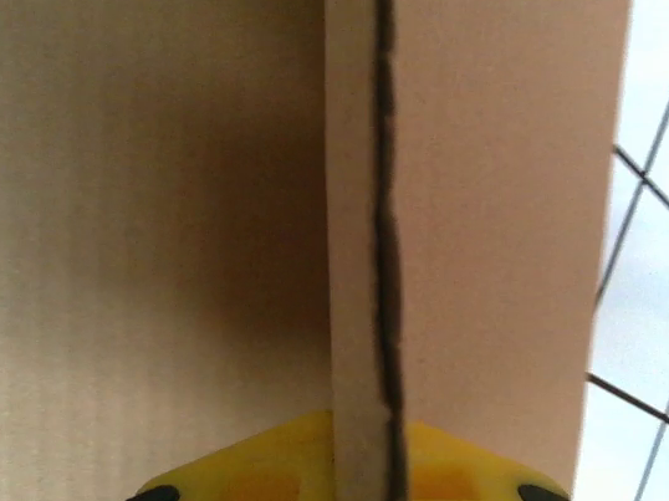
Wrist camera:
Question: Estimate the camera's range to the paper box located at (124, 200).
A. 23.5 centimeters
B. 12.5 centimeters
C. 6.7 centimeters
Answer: B.

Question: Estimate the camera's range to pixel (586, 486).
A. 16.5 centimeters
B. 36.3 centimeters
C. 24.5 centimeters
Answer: C.

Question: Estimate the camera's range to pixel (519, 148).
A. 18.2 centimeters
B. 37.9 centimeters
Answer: A.

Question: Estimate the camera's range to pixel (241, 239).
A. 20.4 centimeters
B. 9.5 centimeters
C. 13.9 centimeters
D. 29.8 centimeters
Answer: C.

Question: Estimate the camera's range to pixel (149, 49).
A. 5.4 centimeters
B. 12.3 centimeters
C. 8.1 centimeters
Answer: B.

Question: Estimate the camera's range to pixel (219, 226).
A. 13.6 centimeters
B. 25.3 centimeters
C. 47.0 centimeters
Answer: A.

